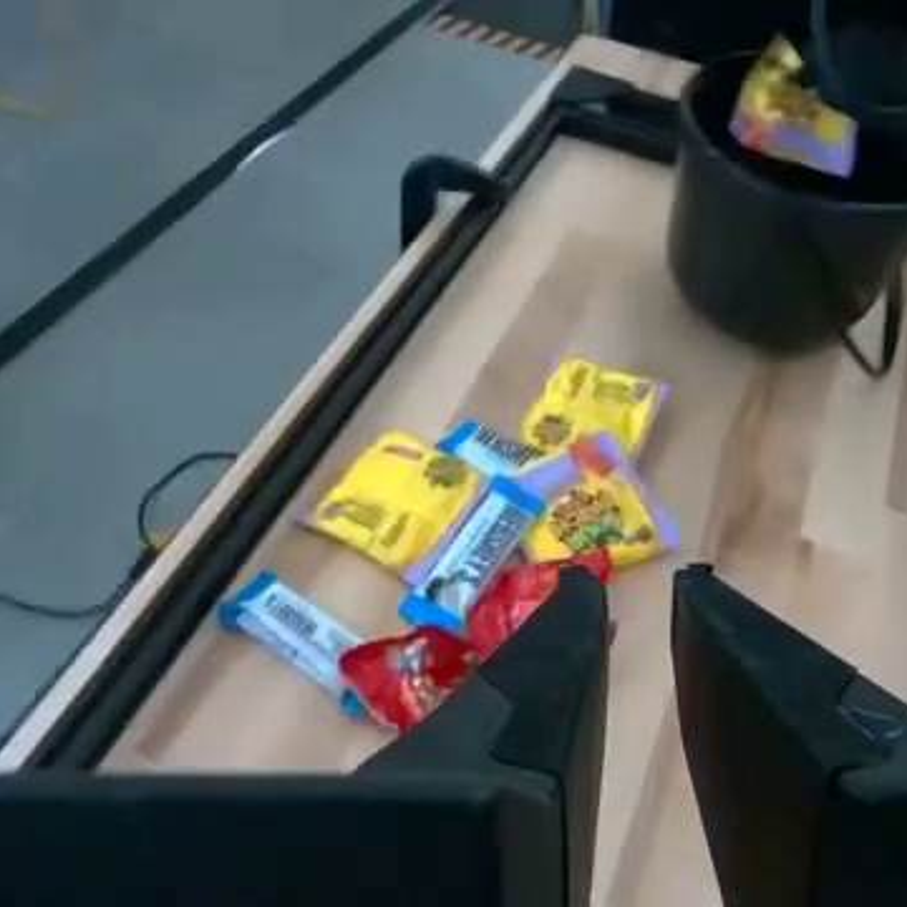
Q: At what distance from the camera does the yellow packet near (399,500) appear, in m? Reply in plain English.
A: The yellow packet near (399,500) sits 0.448 m from the camera.
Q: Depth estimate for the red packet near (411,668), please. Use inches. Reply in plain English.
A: From where the picture was taken, the red packet near (411,668) is about 14.6 in away.
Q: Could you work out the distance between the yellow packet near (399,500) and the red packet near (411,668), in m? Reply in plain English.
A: The distance separating the yellow packet near (399,500) and the red packet near (411,668) is roughly 0.108 m.
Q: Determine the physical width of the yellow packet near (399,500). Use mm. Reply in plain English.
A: From the image, the width of the yellow packet near (399,500) is estimated at 69 mm.
